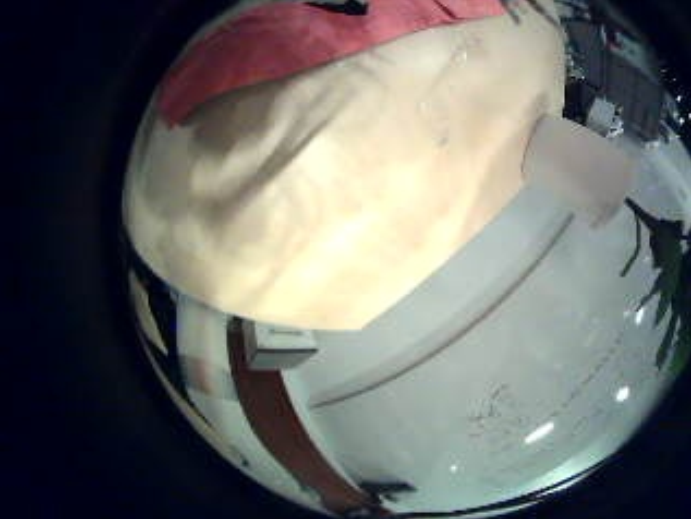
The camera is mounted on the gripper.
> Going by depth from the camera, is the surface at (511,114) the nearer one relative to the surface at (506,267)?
Yes
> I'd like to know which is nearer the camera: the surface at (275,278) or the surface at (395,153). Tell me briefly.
Going with the surface at (395,153).
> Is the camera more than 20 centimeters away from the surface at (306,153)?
No
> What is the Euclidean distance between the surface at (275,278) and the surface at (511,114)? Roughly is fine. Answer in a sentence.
The distance is about 38 centimeters.
